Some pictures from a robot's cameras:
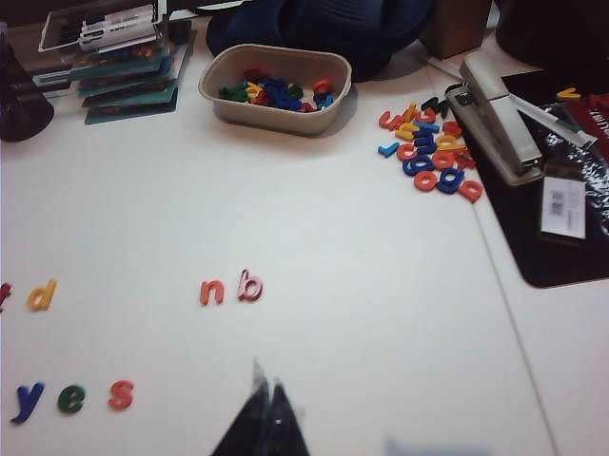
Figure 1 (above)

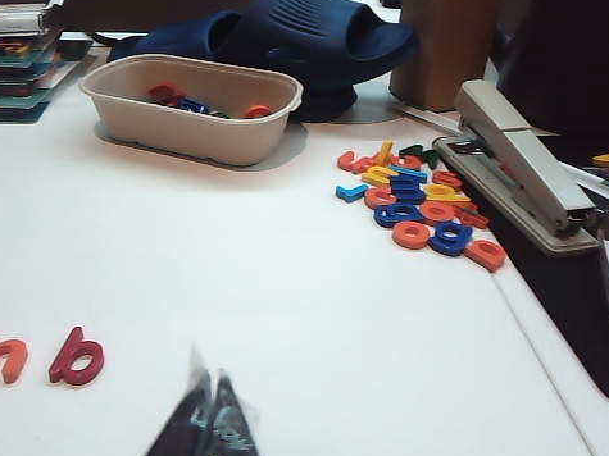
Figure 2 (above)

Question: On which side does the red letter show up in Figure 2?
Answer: left

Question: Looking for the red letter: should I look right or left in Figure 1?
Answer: left

